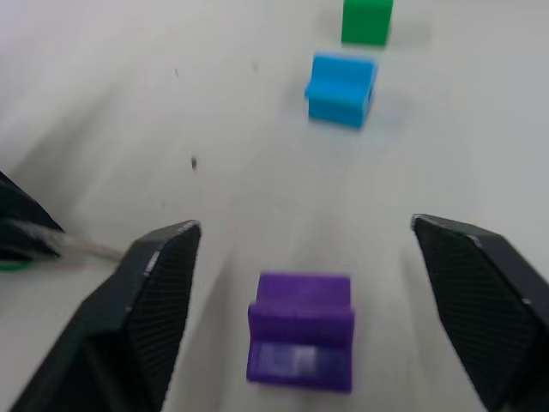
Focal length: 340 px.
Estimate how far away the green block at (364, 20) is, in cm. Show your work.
Actual size ≈ 2.7 cm
Endpoints: (343, 19), (388, 22)
Size in pixels = √((388 - 343)² + (22 - 19)²) = 45 px
Depth = focal length · actual size / size in pixels = 340 · 2.7 / 45 = 20.4 cm
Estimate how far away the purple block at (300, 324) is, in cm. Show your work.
Actual size ≈ 3.0 cm
Endpoints: (298, 385), (302, 273)
Size in pixels = √((302 - 298)² + (385 - 273)²) = 112 px
Depth = focal length · actual size / size in pixels = 340 · 3.0 / 112 = 9.1 cm
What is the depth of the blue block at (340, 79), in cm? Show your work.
Actual size ≈ 3.1 cm
Endpoints: (334, 121), (345, 56)
Size in pixels = √((345 - 334)² + (121 - 56)²) = 66 px
Depth = focal length · actual size / size in pixels = 340 · 3.1 / 66 = 16.0 cm
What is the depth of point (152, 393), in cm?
6.5
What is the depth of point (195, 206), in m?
0.148
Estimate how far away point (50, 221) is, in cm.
12.7
